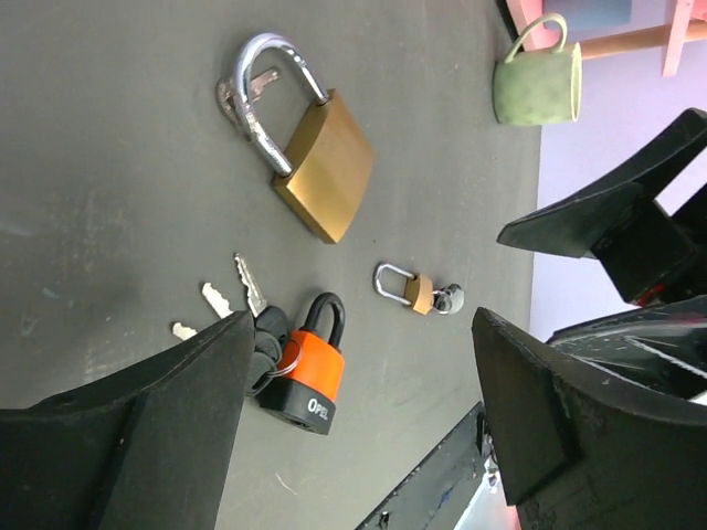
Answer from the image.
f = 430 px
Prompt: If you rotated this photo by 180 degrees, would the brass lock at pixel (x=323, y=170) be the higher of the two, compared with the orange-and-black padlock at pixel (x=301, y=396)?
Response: no

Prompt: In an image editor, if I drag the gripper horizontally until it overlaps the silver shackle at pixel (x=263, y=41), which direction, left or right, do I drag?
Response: left

